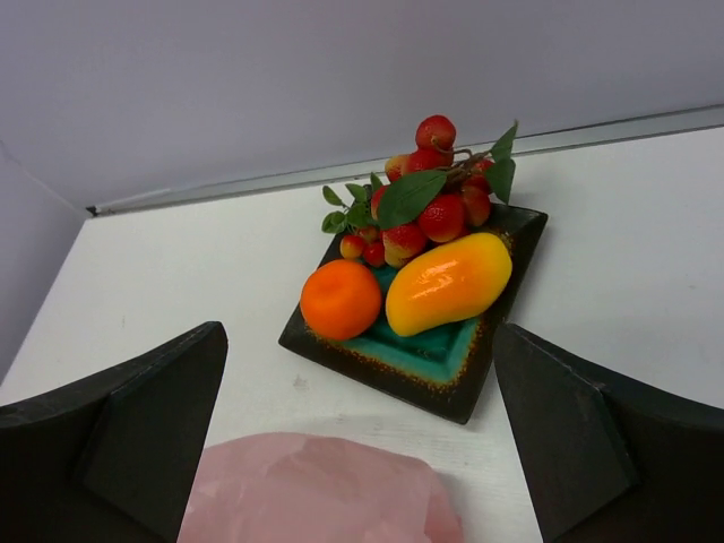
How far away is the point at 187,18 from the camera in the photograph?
1.418 feet

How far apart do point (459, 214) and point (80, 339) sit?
1.759ft

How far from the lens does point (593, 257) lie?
0.395m

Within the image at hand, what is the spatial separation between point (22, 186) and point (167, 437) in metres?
0.810

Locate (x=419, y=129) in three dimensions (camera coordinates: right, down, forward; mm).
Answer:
(58, -132, 419)

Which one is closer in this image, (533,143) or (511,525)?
(511,525)

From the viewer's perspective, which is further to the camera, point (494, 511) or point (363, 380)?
point (363, 380)

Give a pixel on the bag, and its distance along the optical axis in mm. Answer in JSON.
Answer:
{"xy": [311, 492], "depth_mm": 257}

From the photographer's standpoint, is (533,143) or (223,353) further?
(533,143)

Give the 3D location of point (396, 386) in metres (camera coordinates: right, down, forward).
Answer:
(0.033, 0.100, 0.382)

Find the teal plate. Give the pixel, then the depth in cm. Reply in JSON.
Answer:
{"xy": [446, 351], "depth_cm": 38.9}

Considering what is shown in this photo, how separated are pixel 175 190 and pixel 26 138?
0.220 metres

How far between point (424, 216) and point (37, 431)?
329 millimetres

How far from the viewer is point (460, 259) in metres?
0.367

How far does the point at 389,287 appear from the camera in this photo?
43.5 cm

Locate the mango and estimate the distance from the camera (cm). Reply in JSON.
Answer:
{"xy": [449, 283], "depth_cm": 36.3}

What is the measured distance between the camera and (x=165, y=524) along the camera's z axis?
0.106 m

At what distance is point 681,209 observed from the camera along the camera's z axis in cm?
38.6

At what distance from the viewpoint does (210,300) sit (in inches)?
21.45

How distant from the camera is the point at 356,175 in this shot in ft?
1.872
